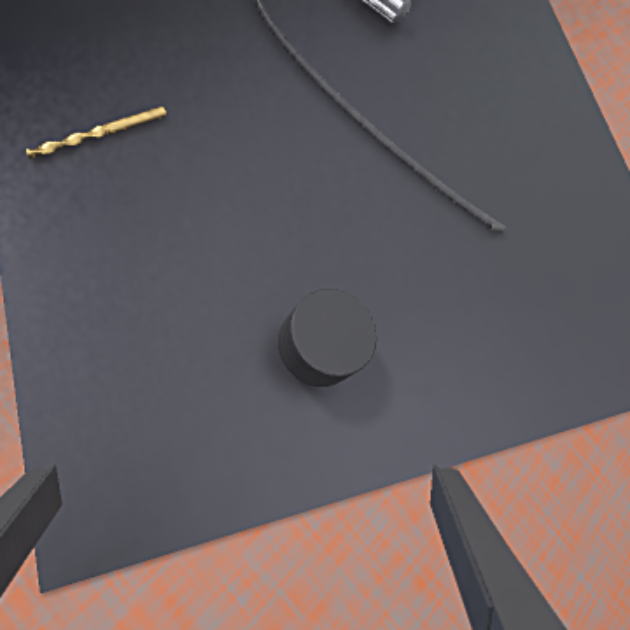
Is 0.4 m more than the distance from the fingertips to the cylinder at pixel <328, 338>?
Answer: Yes
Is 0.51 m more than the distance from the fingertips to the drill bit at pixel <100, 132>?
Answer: Yes
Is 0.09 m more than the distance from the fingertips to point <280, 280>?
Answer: No
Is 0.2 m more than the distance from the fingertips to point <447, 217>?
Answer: No
